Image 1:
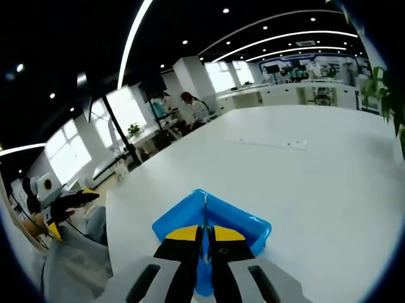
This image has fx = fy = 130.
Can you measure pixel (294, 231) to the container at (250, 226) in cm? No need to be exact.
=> 8
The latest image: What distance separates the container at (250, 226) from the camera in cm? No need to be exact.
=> 17
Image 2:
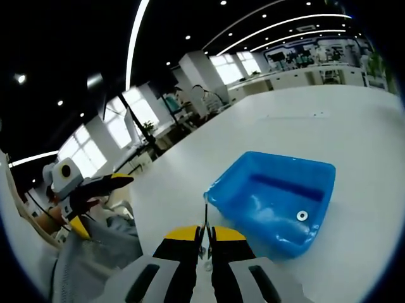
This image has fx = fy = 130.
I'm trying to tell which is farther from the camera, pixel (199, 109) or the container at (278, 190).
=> pixel (199, 109)
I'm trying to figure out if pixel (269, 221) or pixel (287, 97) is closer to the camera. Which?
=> pixel (269, 221)
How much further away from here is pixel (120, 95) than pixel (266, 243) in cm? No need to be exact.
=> 58
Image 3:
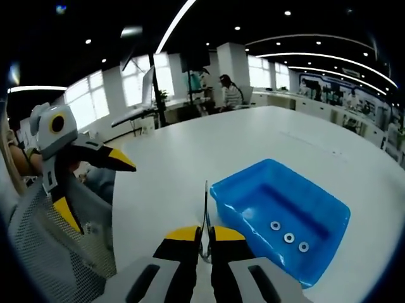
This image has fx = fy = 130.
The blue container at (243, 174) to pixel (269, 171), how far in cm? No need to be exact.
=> 5
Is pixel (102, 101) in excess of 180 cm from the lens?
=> Yep
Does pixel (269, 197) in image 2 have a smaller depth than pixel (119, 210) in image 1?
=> Yep
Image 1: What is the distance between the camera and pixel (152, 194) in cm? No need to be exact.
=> 41
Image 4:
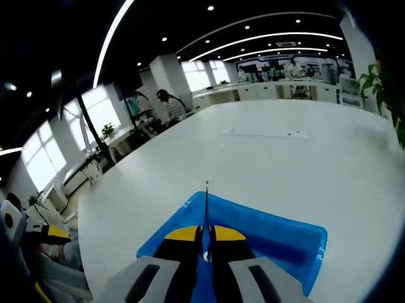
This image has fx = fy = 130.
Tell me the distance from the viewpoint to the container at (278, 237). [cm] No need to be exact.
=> 11
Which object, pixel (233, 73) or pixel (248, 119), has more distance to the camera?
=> pixel (233, 73)
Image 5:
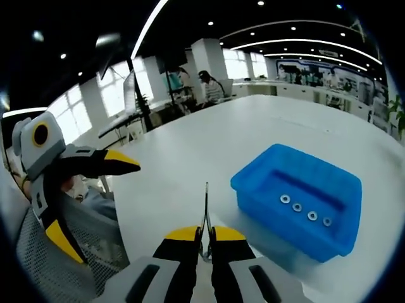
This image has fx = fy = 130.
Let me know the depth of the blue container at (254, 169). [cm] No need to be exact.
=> 18
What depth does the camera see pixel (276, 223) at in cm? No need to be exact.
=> 12
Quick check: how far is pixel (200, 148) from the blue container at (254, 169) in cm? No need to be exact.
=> 20
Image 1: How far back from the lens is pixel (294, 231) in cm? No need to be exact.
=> 16
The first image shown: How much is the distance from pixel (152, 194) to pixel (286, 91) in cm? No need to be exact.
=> 261
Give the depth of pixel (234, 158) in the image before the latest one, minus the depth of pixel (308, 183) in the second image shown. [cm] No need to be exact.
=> 16
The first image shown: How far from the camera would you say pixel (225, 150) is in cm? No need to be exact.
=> 49
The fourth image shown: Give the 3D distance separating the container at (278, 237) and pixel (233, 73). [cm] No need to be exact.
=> 765
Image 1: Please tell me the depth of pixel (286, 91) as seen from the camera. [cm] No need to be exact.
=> 184
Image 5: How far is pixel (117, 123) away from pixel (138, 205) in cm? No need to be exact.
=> 54
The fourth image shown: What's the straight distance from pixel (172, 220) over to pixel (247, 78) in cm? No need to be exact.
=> 597
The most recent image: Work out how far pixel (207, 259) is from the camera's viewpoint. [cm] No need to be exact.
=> 13
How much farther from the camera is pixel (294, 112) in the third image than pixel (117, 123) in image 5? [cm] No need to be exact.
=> 20
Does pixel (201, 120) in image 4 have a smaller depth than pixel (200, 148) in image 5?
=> Nope
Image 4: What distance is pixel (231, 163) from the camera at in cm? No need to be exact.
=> 30
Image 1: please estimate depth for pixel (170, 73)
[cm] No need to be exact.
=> 403
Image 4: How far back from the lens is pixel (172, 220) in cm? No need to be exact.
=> 15
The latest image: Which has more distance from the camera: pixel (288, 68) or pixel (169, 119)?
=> pixel (288, 68)
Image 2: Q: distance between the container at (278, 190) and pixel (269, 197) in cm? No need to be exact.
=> 2
